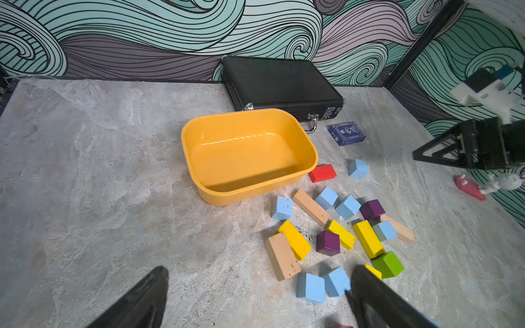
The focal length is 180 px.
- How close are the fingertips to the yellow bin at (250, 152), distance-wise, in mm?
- Roughly 325 millimeters
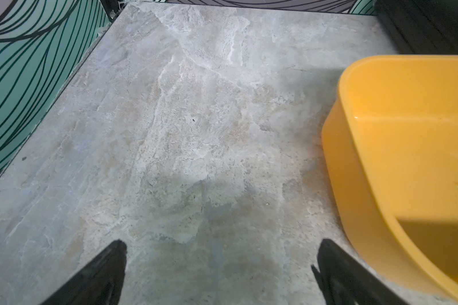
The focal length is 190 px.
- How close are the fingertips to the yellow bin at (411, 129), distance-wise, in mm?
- Roughly 224 millimeters
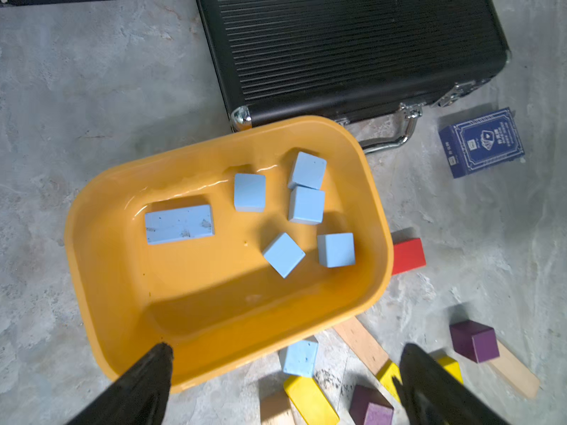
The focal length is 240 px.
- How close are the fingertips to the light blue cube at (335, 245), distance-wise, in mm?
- Roughly 152 millimeters
